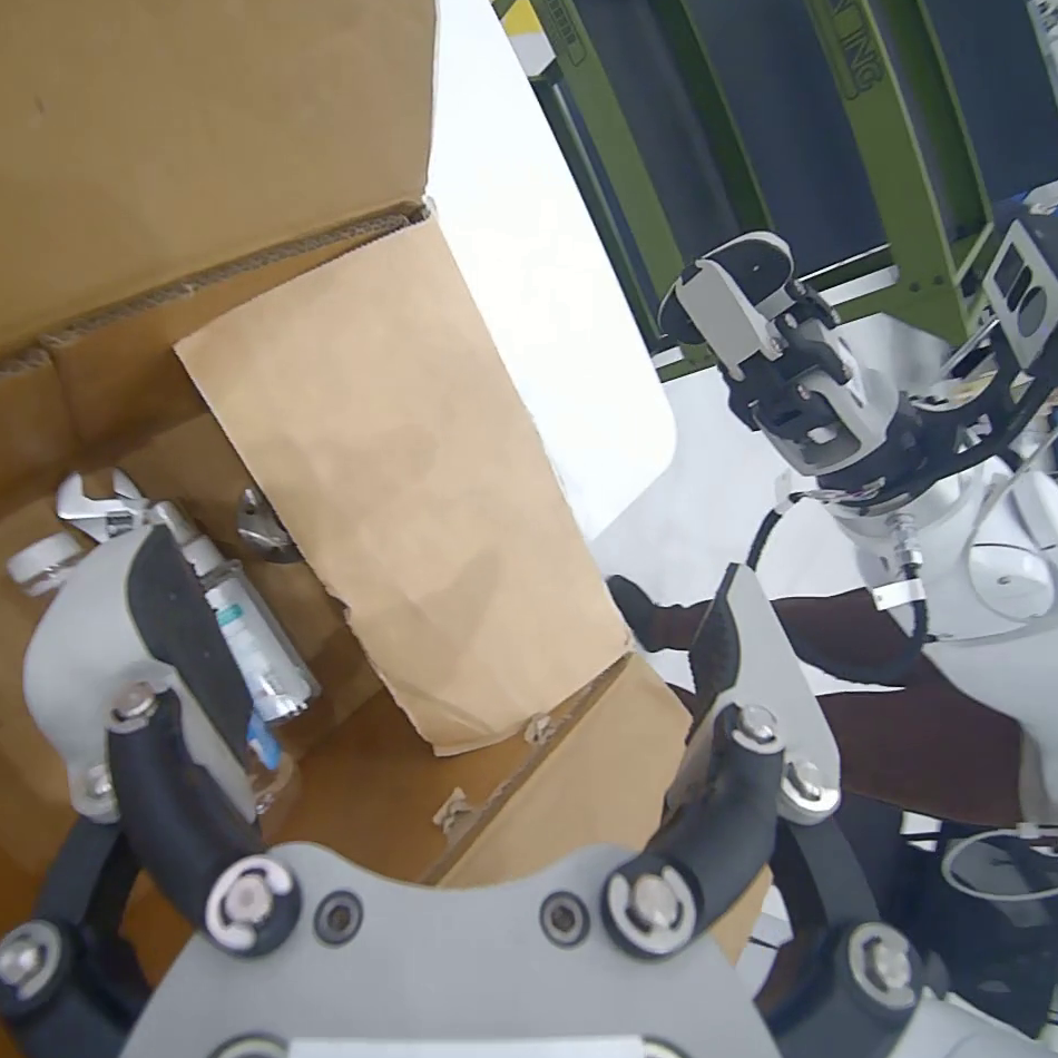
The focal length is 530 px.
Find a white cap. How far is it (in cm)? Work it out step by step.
Position in the image: (54, 551)
Edges: (18, 585), (70, 534)
Span in pixels = √((70 − 18)² + (585 − 534)²) = 73 px
Actual span ≈ 3.3 cm
Depth = focal length × actual span / span in pixels = 530 × 3.3 / 73 = 24.0 cm
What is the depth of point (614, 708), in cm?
25.5
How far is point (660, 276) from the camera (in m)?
0.848
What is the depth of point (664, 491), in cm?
153.1
